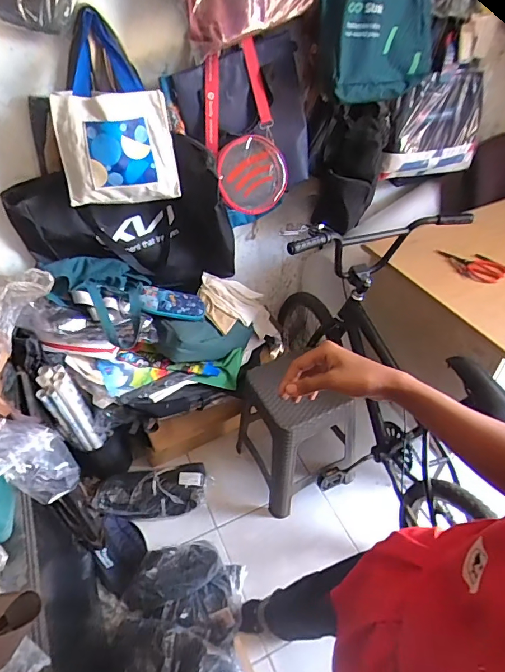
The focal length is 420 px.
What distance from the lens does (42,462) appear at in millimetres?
786

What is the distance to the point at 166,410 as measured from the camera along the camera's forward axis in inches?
53.69

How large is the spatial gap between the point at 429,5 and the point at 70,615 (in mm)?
2097

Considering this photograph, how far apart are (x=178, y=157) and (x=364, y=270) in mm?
632

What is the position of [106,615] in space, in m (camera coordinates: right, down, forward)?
(-0.424, 0.815, 1.236)

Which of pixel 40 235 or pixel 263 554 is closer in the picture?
pixel 40 235

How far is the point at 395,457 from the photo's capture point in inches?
52.24

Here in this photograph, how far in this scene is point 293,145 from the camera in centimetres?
128.3

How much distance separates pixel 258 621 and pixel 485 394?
0.899 m

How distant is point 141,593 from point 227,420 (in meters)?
0.614

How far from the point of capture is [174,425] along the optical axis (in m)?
1.534

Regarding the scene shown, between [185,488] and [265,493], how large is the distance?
0.959ft

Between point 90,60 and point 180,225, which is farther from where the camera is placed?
point 180,225

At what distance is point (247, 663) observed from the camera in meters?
1.195

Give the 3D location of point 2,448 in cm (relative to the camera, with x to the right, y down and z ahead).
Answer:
(-43.5, 19.5, 73.9)

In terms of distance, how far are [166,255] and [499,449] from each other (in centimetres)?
109.8

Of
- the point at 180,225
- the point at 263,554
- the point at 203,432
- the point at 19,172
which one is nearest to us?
the point at 19,172

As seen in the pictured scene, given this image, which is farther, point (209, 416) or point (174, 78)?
point (209, 416)

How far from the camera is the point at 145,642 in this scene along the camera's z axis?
119.2 cm

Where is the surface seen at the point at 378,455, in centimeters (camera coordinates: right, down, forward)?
(40.0, 38.0, 134.6)

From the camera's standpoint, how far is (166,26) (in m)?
0.975

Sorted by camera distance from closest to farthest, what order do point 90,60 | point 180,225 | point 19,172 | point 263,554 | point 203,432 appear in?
point 90,60 → point 19,172 → point 180,225 → point 263,554 → point 203,432

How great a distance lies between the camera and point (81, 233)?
1.197m
